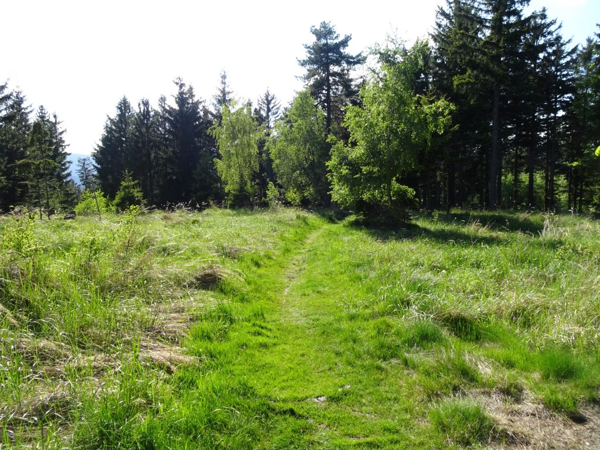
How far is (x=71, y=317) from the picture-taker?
165 inches

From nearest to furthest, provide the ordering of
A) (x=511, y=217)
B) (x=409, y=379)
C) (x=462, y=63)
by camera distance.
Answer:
1. (x=409, y=379)
2. (x=511, y=217)
3. (x=462, y=63)

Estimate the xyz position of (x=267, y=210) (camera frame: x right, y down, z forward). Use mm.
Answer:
(-2374, -1048, 22859)

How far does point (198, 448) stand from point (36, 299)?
3.47m

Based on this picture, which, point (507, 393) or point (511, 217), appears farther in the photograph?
point (511, 217)

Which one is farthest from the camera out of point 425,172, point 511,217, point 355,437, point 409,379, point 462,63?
point 425,172

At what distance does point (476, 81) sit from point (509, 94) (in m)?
4.07

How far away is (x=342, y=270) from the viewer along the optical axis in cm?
834

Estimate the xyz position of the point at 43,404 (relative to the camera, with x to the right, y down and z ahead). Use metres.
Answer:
(-2.32, 1.62, 2.83)

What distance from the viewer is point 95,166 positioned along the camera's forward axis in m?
44.4

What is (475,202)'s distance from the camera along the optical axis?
35.3 metres

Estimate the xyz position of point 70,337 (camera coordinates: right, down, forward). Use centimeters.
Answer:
(-291, 142, 398)

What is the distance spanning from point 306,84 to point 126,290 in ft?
97.6

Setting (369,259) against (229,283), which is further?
(369,259)

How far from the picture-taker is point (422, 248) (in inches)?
380

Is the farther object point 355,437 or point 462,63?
point 462,63

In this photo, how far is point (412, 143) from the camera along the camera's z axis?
49.9ft

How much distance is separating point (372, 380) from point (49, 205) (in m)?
32.6

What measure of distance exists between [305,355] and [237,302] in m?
2.19

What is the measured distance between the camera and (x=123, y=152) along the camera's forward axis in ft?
141

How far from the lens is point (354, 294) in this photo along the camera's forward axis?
259 inches

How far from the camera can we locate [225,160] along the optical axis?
97.0ft

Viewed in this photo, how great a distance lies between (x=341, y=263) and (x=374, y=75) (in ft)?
38.4
